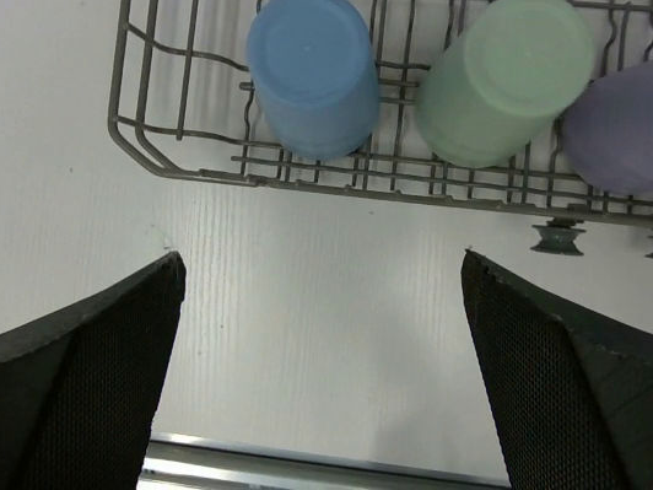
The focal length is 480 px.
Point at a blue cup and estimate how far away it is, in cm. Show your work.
Pixel: (311, 66)
Edge pixels: (253, 86), (374, 61)
Span in the image = √((374 - 253)² + (86 - 61)²) = 124 px
Physical span ≈ 6.1 cm
Depth = focal length × physical span / span in the image = 480 × 6.1 / 124 = 23.6 cm
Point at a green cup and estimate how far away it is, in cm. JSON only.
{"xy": [507, 73], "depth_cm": 22.2}
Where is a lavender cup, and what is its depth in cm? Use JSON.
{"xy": [648, 122], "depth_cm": 24.5}
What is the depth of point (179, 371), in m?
0.385
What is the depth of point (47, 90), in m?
0.396
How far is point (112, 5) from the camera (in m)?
0.390
